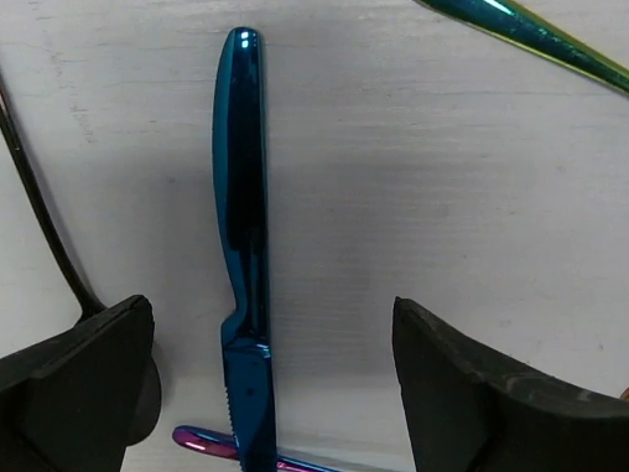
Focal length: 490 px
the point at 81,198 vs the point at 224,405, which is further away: The point at 224,405 is the more distant one.
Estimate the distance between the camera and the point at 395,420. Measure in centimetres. It's 20.8 cm away.
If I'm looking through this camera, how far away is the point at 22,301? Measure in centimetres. The depth is 18.0 cm.
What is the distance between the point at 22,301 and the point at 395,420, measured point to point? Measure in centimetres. Estimated: 16.0 cm.
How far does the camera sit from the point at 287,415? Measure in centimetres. Around 20.6 cm.
